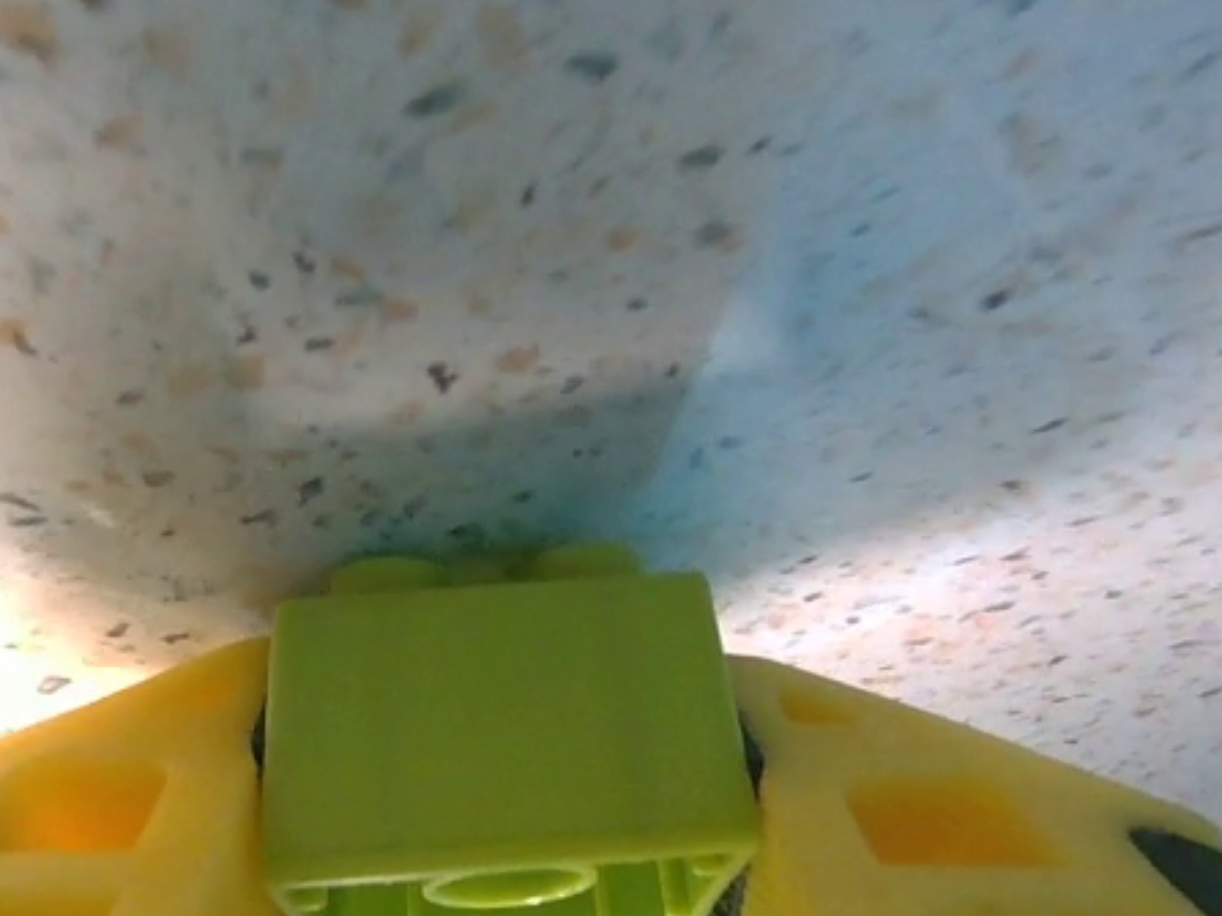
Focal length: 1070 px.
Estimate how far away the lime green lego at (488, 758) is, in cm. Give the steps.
True size ≈ 3.2 cm
Edges: (266, 758), (742, 758)
Size in the image = 742 − 266 = 476 px
Depth = focal length × true size ÷ size in the image = 1070 × 3.2 ÷ 476 = 7.2 cm
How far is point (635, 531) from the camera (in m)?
0.09
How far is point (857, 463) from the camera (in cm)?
9.0
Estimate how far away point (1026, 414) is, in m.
0.09
